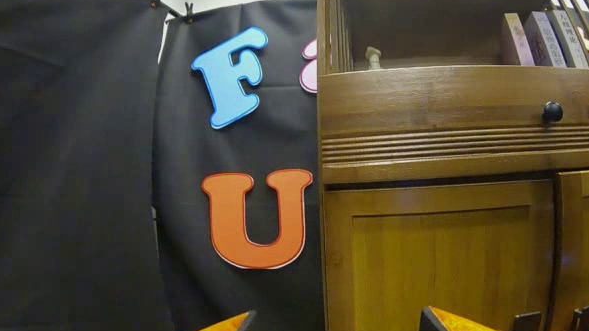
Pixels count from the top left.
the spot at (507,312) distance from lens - 27.7 cm
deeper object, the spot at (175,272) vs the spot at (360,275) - the spot at (175,272)
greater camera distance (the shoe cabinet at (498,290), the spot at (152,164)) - the spot at (152,164)
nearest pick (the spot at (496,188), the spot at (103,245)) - the spot at (496,188)
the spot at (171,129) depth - 90.4 cm
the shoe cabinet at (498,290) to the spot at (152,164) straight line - 89.7 cm
